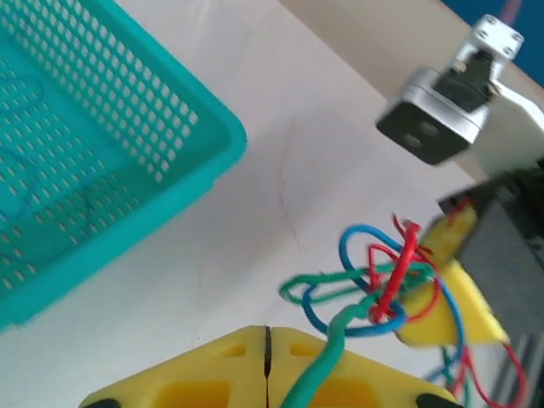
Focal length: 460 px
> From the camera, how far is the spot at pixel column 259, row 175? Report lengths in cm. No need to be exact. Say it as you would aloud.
forty-six centimetres
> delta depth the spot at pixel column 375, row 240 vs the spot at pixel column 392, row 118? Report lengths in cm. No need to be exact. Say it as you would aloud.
twenty-six centimetres
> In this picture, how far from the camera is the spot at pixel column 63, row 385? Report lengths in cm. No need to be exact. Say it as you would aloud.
twenty-nine centimetres
